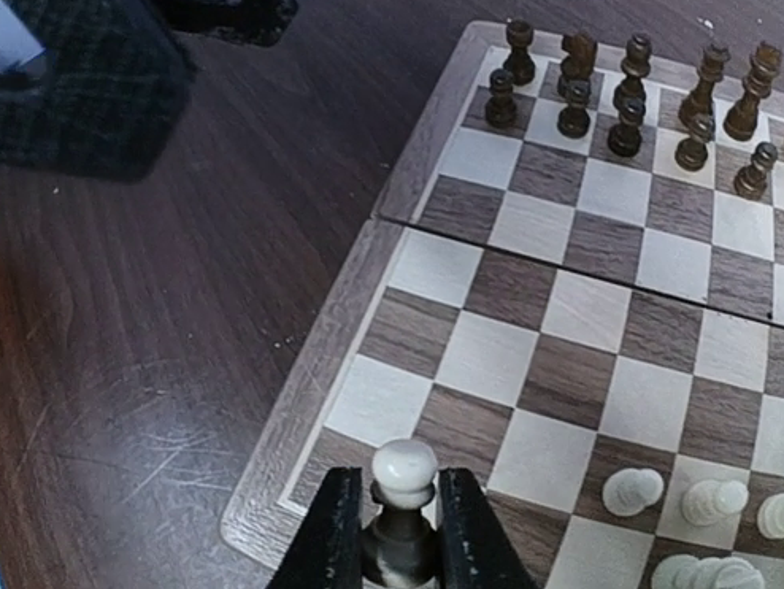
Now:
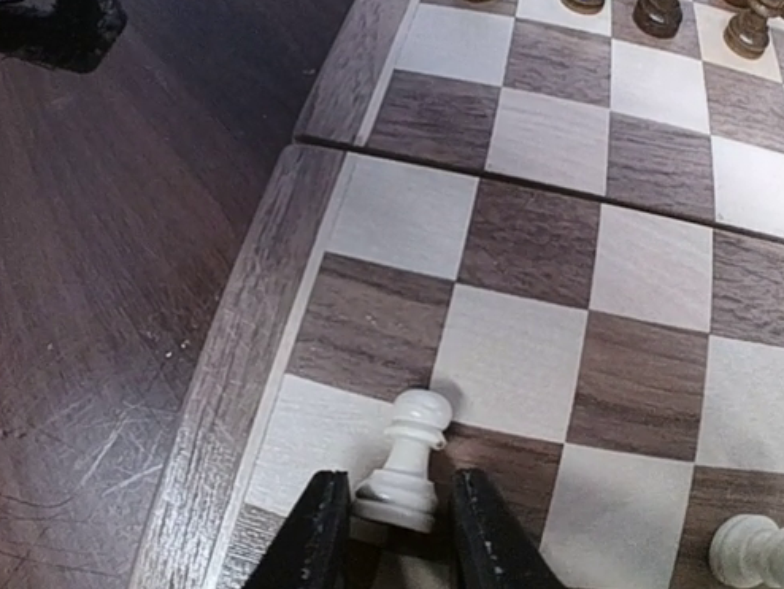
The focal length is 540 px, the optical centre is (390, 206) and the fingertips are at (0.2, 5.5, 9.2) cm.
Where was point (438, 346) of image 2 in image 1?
[446, 345]
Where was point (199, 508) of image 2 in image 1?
[295, 429]
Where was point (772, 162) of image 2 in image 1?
[688, 247]
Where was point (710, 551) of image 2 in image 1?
[603, 490]
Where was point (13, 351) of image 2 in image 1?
[160, 337]
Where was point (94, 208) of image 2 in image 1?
[227, 245]
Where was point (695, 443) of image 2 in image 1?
[599, 420]
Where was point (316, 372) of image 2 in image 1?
[375, 354]
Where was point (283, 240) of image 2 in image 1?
[361, 277]
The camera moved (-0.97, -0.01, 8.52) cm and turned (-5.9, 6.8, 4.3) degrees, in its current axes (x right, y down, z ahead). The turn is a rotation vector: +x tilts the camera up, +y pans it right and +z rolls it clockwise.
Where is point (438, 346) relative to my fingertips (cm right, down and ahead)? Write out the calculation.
In image 1: (446, 345)
Lens distortion: small
Without the rotation = (446, 345) rotated by (5.9, -6.8, -4.3) degrees = (389, 284)
Shift in y = 284 - 346 = -62 px
Pixels from centre = 284 - 206 = 78 px
Depth = (focal length * move down - pixels from centre * move ahead) / shift = (540 * (-0.01) - 78 * 8.52) / (-62) = (-5.4 - 664.56) / (-62) = -669.96 / (-62) = 10.8 cm
Right of the camera = (x - centre x) * depth / focal length = (438 - 390) * 10.8 / 540 = 1.0 cm
Down from the camera = (y - centre y) * depth / focal length = (346 - 206) * 10.8 / 540 = 2.8 cm
From the fingertips = (right, down, depth) - fingertips = (1.0, 2.8, 10.8) - (0.2, 5.5, 9.2) = (0.8, -2.7, 1.6) cm
Between the fingers? no
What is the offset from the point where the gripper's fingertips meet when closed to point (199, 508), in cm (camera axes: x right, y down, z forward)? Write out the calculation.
In image 1: (295, 429)
Lens distortion: too large to triangulate
Depth ≈ 9.8 cm
Right of the camera ≈ -4.1 cm
Down from the camera ≈ 6.5 cm
From the fingertips = (right, down, depth) - fingertips = (-4.1, 6.5, 9.8) - (0.2, 5.5, 9.2) = (-4.3, 1.0, 0.6) cm
Between the fingers? maybe
